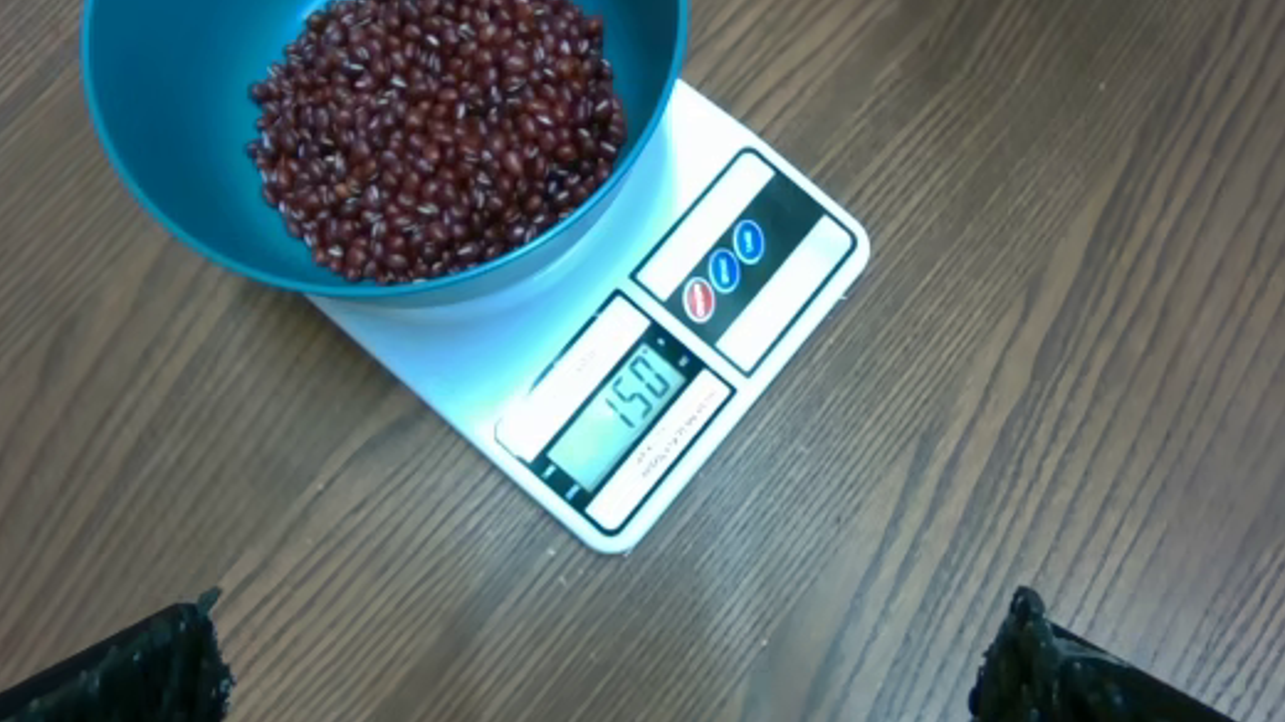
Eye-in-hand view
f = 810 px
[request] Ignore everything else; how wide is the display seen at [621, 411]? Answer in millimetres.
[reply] I'd say 20 millimetres.
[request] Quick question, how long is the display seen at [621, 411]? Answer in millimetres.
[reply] I'd put the display seen at [621, 411] at 52 millimetres.
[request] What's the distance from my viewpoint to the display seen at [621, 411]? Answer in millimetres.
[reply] It's about 279 millimetres away.
